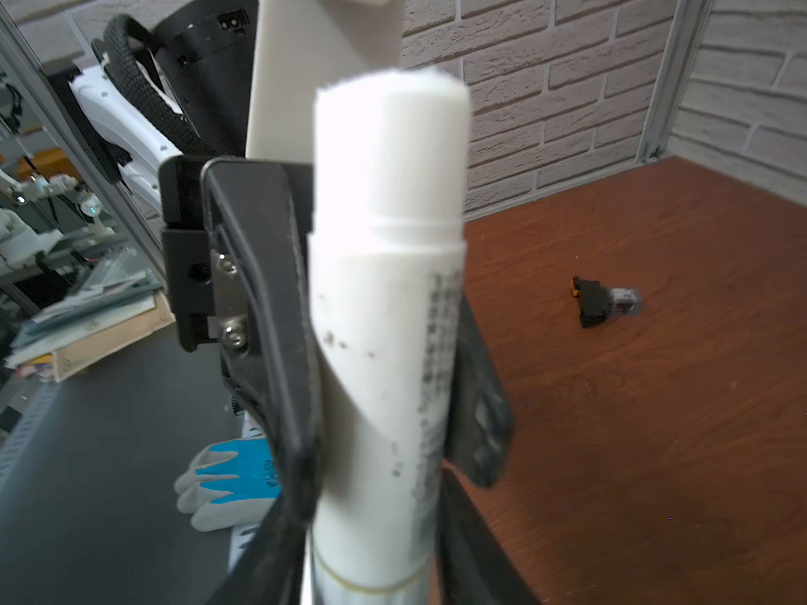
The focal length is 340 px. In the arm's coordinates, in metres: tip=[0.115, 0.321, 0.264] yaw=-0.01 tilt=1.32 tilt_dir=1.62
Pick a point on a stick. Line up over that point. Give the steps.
Stick: at (388, 263)
Spot straight below the gripper: below the picture
Error right in the picture ≈ 0.020 m
Error up in the picture ≈ -0.002 m
Picture right, in the arm's axes = (cos(yaw), sin(yaw)) = (cos(-0.01), sin(-0.01)) = (1.000, -0.010)
Picture up, in the arm's axes = (-sin(yaw), cos(yaw)) = (0.010, 1.000)
Move = error right × picture right + error up × picture up = 0.020 × (1.000, -0.010) + (-0.002) × (0.010, 1.000) = (0.020, -0.002) m
New position = tip + move = (0.115, 0.321) + (0.020, -0.002) = (0.135, 0.319) m
Length of the move = √(0.020² + (-0.002)²) = 0.02010 m
Already lined up (within 0.02 m)? 0.02010 ≥ 0.02, so no
